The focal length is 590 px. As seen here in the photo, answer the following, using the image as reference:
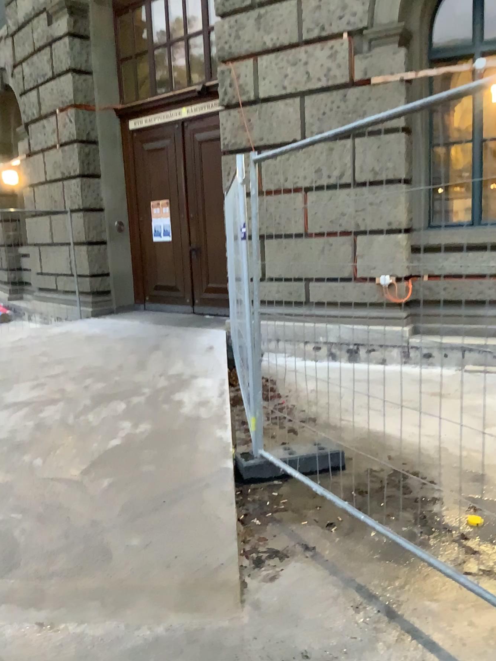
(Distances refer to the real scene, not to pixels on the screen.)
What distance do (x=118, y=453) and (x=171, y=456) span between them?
1.17ft

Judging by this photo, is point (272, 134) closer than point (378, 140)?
No

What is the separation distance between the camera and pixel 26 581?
8.40 feet

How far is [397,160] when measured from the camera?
2372 mm

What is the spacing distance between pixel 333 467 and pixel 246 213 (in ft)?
5.08

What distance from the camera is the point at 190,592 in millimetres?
2469

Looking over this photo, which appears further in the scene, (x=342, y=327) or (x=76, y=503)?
(x=76, y=503)

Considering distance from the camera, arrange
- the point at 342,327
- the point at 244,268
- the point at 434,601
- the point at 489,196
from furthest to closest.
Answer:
the point at 244,268 > the point at 342,327 > the point at 434,601 > the point at 489,196

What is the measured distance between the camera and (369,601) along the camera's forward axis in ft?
7.90

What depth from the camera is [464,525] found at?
2982 millimetres

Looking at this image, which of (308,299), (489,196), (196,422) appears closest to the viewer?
(489,196)

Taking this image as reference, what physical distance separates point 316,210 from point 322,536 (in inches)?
63.7

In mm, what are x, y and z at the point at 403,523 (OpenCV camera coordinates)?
(733, 909, 2813)

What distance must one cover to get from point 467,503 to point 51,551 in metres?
2.14

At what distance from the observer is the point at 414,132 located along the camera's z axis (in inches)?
89.6

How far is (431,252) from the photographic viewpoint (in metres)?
2.28

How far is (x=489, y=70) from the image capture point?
1936mm

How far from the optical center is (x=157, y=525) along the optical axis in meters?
2.99

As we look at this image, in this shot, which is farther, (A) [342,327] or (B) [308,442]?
(B) [308,442]

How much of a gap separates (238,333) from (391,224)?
59.8 inches

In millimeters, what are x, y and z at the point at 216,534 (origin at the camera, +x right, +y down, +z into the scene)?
(-155, 995, 2914)

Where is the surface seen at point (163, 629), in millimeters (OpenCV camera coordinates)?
(-319, 1124, 2251)

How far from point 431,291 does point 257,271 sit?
1404 millimetres
